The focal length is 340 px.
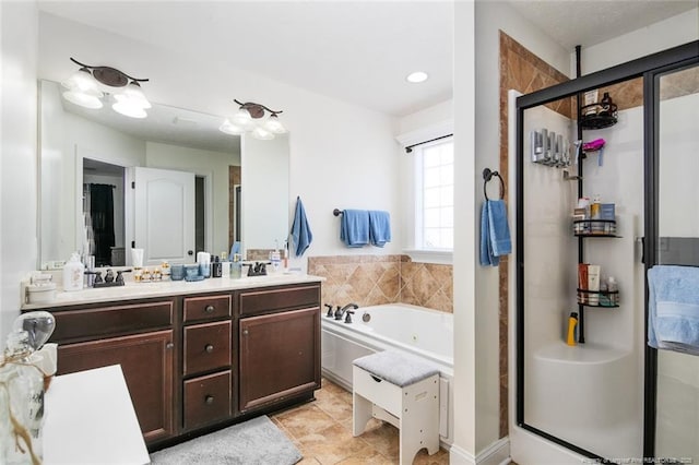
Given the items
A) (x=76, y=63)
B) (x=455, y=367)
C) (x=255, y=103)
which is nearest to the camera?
(x=455, y=367)

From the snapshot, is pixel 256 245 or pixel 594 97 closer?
pixel 594 97

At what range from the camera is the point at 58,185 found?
2.07 metres

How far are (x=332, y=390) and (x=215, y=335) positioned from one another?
3.77ft

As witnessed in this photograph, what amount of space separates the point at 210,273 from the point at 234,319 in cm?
59

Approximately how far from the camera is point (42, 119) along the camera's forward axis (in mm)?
2004

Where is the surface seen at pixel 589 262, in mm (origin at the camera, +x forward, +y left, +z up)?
(2291, -1610, -202)

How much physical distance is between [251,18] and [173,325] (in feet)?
6.17

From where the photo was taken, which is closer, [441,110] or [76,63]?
[76,63]

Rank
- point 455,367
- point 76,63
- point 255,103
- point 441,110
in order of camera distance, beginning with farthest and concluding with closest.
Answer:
point 441,110
point 255,103
point 76,63
point 455,367

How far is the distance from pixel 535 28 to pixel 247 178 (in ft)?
7.47

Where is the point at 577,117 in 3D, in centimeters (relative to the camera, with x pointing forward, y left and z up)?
(227, -152, 77)

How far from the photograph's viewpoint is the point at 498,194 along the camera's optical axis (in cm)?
187

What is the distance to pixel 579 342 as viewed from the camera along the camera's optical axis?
2211 mm

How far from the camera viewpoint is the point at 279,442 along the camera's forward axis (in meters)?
2.00

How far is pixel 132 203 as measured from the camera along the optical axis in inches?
92.0

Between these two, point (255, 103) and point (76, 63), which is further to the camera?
point (255, 103)

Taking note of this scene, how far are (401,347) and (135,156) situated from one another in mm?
2259

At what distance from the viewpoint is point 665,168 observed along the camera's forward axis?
152cm

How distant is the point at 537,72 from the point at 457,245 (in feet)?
4.16

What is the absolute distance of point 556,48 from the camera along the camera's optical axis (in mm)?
2295

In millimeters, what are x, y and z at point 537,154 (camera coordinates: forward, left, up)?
(2021, -1117, 463)

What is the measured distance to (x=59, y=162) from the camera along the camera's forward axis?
208cm
